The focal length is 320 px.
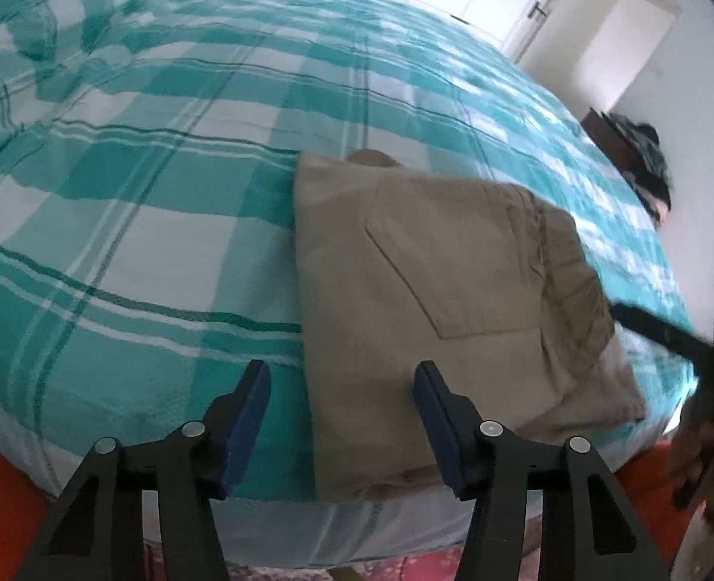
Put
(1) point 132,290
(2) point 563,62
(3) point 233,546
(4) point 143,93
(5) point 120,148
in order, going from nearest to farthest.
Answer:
(3) point 233,546 → (1) point 132,290 → (5) point 120,148 → (4) point 143,93 → (2) point 563,62

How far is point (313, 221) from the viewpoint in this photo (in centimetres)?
18.2

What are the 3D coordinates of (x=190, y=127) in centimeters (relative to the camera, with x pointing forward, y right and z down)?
(24.7, -16.0, -15.9)

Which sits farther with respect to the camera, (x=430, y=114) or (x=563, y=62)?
(x=563, y=62)

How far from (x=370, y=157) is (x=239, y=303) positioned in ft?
0.599

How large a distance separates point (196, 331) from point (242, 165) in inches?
5.97

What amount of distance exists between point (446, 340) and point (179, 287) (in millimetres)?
154

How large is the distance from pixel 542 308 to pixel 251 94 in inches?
14.21

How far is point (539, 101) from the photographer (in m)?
0.763

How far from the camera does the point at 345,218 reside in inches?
7.11

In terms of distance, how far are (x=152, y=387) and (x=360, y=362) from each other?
10.5 cm

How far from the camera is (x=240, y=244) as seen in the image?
0.649 ft

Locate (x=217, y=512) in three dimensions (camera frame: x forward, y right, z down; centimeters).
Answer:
(10.8, -6.2, 10.3)

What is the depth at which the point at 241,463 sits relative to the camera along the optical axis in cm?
7.4

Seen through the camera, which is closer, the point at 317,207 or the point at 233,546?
the point at 233,546

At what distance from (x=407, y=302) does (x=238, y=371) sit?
0.308 feet

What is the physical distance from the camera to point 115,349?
13.0 centimetres

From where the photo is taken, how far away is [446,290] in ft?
0.552

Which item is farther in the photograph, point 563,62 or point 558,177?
point 563,62

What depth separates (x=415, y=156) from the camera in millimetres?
330

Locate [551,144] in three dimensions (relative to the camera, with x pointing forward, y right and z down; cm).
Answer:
(55.5, 44.0, -32.1)

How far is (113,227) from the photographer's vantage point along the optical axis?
0.169 m

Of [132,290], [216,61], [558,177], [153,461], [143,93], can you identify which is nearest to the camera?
[153,461]
